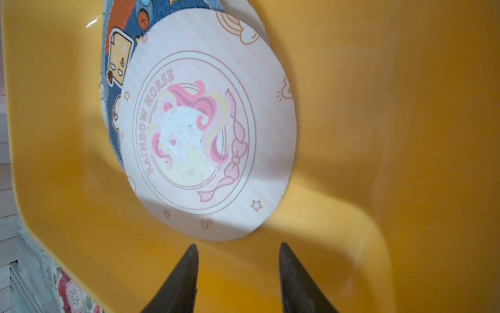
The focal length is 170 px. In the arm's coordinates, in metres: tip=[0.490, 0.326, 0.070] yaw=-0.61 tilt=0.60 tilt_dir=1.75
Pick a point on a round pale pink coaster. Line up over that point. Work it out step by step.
Round pale pink coaster: at (206, 129)
Going straight down, the gripper lands at: (267, 222)
Error right in the image ≈ -0.044 m
Error up in the image ≈ 0.066 m
Image right, in the arm's axes = (cos(yaw), sin(yaw)) = (cos(-0.61), sin(-0.61)) = (0.820, -0.573)
Image up, in the arm's axes = (-sin(yaw), cos(yaw)) = (0.573, 0.820)
Move = error right · image right + error up · image up = -0.044 · (0.820, -0.573) + 0.066 · (0.573, 0.820) = (0.002, 0.079) m
New position = tip + move = (0.490, 0.326) + (0.002, 0.079) = (0.492, 0.405) m
Distance to move = √(0.002² + 0.079²) = 0.079 m
Lined up before the move (within 0.02 m)? 0.079 ≥ 0.02, so no
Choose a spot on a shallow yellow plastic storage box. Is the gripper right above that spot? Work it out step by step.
Shallow yellow plastic storage box: at (379, 108)
Going straight down, the gripper lands at: (267, 222)
Error right in the image ≈ 0.066 m
Error up in the image ≈ 0.075 m
Image right, in the arm's axes = (cos(yaw), sin(yaw)) = (cos(-0.61), sin(-0.61)) = (0.820, -0.573)
Image up, in the arm's axes = (-sin(yaw), cos(yaw)) = (0.573, 0.820)
Move = error right · image right + error up · image up = 0.066 · (0.820, -0.573) + 0.075 · (0.573, 0.820) = (0.097, 0.024) m
New position = tip + move = (0.490, 0.326) + (0.097, 0.024) = (0.587, 0.350) m
Distance to move = √(0.097² + 0.024²) = 0.100 m
Lined up (within 0.02 m)? 0.100 ≥ 0.02, so no
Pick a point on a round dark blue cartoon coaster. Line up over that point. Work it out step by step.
Round dark blue cartoon coaster: at (116, 54)
Going straight down, the gripper lands at: (267, 222)
Error right in the image ≈ -0.147 m
Error up in the image ≈ 0.137 m
Image right, in the arm's axes = (cos(yaw), sin(yaw)) = (cos(-0.61), sin(-0.61)) = (0.820, -0.573)
Image up, in the arm's axes = (-sin(yaw), cos(yaw)) = (0.573, 0.820)
Move = error right · image right + error up · image up = -0.147 · (0.820, -0.573) + 0.137 · (0.573, 0.820) = (-0.042, 0.197) m
New position = tip + move = (0.490, 0.326) + (-0.042, 0.197) = (0.448, 0.523) m
Distance to move = √((-0.042)² + 0.197²) = 0.201 m
Lined up before the move (within 0.02 m)? 0.201 ≥ 0.02, so no
